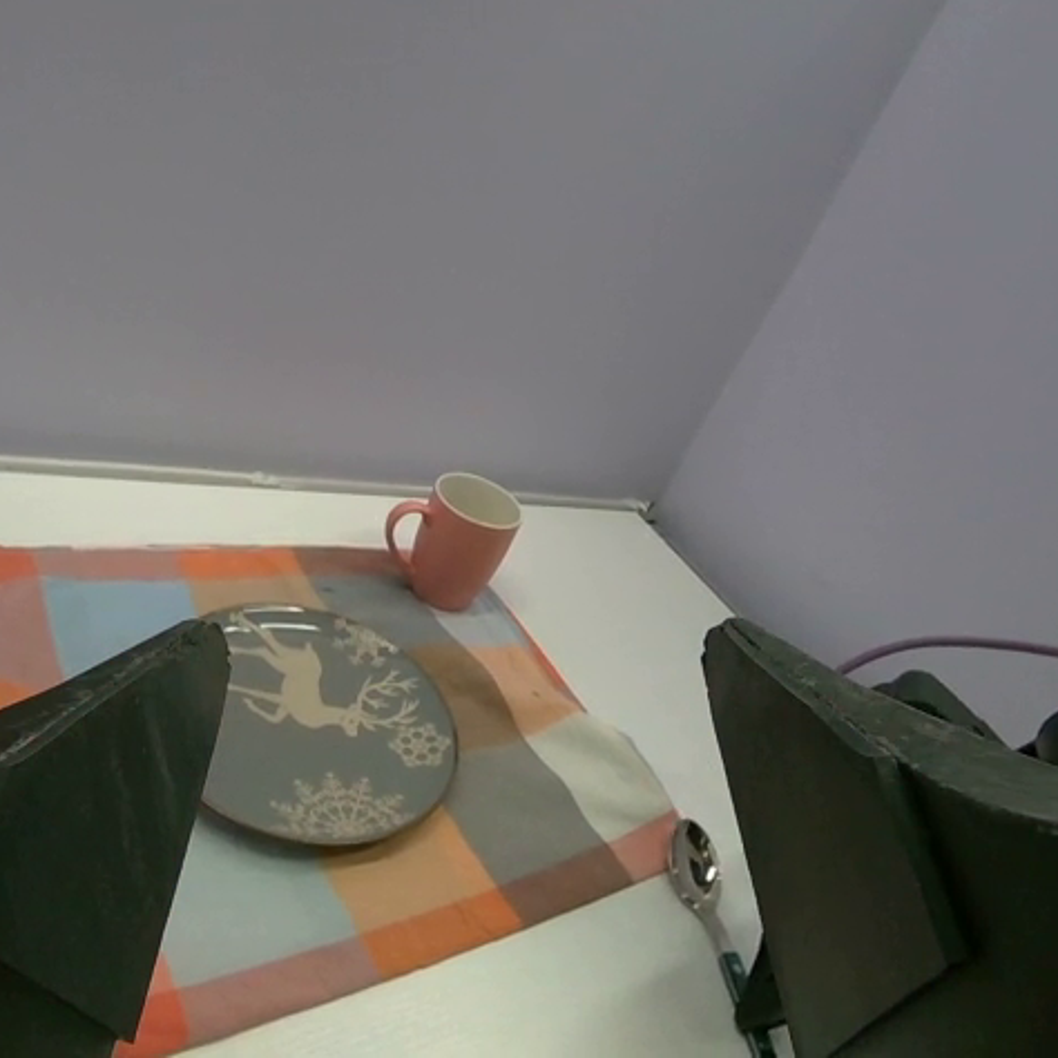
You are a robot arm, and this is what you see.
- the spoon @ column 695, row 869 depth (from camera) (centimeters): 62
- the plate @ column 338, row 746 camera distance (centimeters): 59
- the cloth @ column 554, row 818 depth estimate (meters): 0.62
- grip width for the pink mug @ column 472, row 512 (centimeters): 12
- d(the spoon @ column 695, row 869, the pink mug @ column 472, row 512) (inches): 14
